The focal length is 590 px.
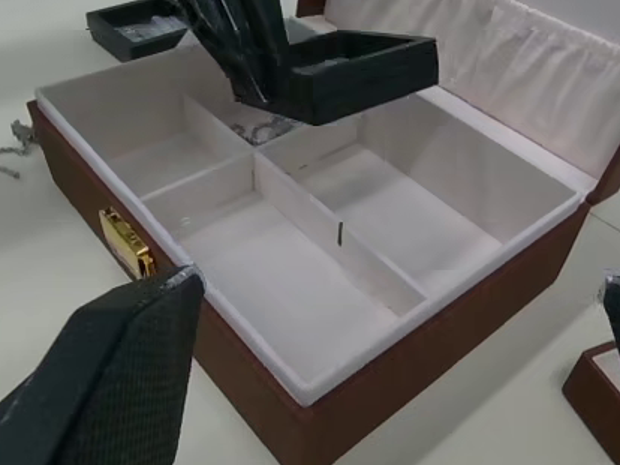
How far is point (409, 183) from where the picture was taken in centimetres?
34.1

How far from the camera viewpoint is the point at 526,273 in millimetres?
254

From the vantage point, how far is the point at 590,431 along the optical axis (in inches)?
9.29

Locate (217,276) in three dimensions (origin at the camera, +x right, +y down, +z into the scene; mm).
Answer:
(-44, 21, 287)

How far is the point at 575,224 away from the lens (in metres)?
0.261

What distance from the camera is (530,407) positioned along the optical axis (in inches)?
9.69

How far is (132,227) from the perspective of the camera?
0.810ft

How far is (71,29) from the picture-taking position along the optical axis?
1.581 feet

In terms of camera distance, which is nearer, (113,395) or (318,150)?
(113,395)

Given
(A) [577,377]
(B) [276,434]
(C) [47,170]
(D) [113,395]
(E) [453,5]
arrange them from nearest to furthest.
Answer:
(D) [113,395]
(B) [276,434]
(A) [577,377]
(E) [453,5]
(C) [47,170]

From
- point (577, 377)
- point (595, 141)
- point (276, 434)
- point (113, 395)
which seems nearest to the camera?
point (113, 395)

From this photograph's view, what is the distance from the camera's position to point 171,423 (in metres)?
0.087

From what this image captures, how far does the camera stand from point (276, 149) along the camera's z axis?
32.4 centimetres

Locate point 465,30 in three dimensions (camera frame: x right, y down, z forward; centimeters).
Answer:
(8.3, -10.8, 31.0)

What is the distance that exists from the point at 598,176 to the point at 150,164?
24.2 cm

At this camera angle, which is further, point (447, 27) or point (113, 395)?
point (447, 27)

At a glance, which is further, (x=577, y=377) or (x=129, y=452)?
(x=577, y=377)

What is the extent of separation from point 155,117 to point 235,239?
0.098 m

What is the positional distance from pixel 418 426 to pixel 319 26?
25.8cm

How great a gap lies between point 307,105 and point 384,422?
0.131 meters

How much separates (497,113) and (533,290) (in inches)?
3.84

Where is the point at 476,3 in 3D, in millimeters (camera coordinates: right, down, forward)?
(87, -119, 300)

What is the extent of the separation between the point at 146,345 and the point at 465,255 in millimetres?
247
